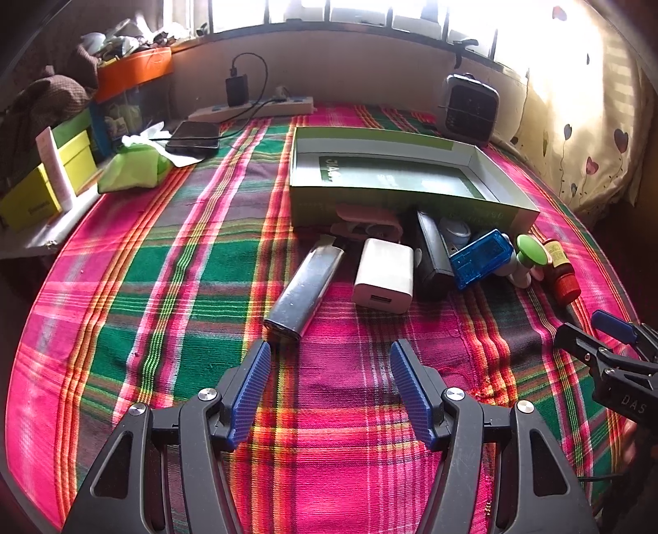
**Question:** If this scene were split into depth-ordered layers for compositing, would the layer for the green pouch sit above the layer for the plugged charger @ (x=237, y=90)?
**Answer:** Yes.

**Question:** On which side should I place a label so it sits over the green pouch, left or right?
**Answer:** Left.

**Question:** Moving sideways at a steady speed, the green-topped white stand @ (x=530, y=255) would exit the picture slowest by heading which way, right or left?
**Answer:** Left.

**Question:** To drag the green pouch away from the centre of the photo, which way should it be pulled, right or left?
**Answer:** Left.

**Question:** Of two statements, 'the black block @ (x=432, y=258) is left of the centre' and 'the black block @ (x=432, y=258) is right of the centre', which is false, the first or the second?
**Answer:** The first.

